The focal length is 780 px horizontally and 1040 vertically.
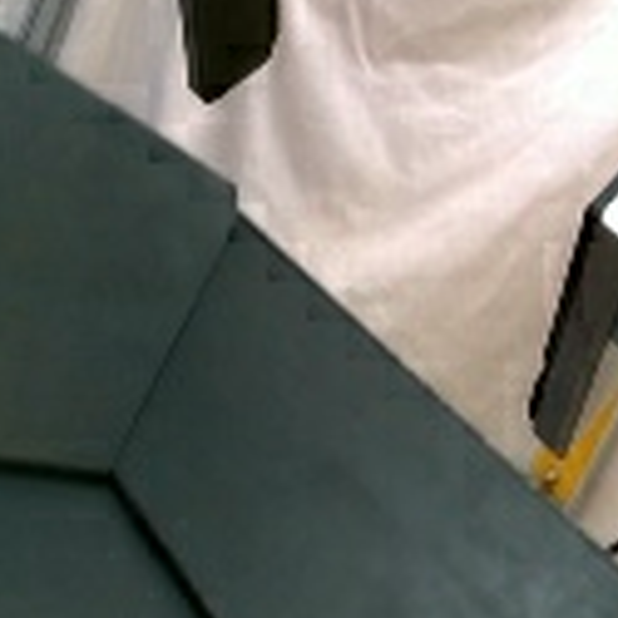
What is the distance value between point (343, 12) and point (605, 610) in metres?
0.498

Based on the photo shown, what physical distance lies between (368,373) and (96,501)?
0.651 ft

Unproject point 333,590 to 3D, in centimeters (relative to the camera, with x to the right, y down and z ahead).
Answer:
(1.5, 12.8, 46.0)

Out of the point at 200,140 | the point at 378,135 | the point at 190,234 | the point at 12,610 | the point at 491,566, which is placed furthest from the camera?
the point at 200,140

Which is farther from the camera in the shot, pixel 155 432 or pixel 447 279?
pixel 447 279

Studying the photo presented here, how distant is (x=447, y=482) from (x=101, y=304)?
0.250 metres

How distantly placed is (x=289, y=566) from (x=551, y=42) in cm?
40.8

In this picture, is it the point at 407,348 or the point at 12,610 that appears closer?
the point at 12,610

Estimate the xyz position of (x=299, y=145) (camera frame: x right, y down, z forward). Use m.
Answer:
(-0.009, -0.120, 0.772)

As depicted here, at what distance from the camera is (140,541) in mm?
493

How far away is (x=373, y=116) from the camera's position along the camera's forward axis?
0.737 metres

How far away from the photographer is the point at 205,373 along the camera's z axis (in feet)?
1.858

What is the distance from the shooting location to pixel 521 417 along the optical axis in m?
0.610

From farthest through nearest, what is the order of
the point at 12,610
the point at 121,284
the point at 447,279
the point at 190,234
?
the point at 447,279 > the point at 190,234 > the point at 121,284 > the point at 12,610

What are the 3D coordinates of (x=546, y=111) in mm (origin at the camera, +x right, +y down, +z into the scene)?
(199, -124, 650)

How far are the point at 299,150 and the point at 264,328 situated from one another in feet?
0.740

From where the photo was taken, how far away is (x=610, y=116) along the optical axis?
0.621 m

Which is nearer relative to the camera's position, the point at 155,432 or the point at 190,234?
the point at 155,432

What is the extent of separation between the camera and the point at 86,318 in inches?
20.42

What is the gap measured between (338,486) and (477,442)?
99mm

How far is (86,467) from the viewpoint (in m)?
0.503

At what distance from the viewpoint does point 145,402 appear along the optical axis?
1.821ft

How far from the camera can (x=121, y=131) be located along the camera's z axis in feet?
1.873
